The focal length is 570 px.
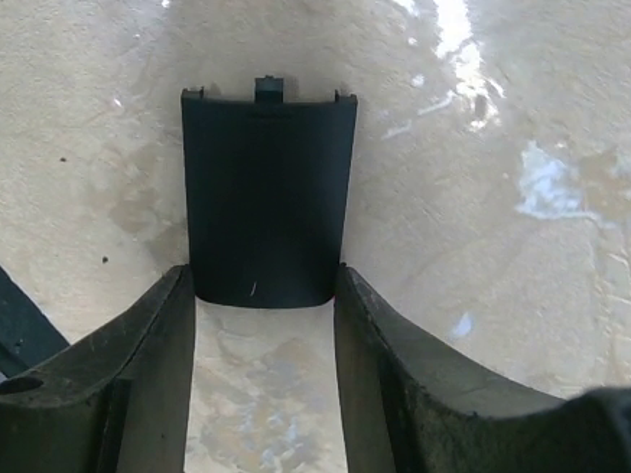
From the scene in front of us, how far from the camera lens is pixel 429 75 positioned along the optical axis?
0.126 metres

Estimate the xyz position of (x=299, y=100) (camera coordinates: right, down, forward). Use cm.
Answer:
(-0.4, -3.1, 12.7)

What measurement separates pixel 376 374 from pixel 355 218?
0.067 metres

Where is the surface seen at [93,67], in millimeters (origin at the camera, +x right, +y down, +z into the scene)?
(-49, -38, 121)

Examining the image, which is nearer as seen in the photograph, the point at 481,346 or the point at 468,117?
the point at 468,117

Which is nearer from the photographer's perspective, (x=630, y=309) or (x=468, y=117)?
(x=468, y=117)

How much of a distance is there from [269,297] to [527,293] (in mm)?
72

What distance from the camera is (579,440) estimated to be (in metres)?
0.037

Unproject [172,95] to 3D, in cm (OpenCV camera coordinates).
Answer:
(-3.2, -3.2, 12.5)

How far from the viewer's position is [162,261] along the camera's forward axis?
15.1 centimetres

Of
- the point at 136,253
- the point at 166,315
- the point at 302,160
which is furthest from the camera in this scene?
the point at 136,253

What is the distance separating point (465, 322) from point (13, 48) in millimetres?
136

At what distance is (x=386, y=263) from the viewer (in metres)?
0.154

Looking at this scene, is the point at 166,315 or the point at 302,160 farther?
the point at 302,160

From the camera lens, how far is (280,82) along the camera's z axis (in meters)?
0.123

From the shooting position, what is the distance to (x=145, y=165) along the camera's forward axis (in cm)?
13.5

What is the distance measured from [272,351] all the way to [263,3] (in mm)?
99

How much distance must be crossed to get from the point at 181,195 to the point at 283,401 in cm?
7.9

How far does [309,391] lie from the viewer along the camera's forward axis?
0.181 metres

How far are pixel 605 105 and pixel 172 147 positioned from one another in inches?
3.94

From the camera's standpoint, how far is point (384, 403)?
3.07 inches

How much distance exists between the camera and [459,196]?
0.143 m

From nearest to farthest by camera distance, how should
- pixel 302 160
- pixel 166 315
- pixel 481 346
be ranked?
pixel 166 315, pixel 302 160, pixel 481 346
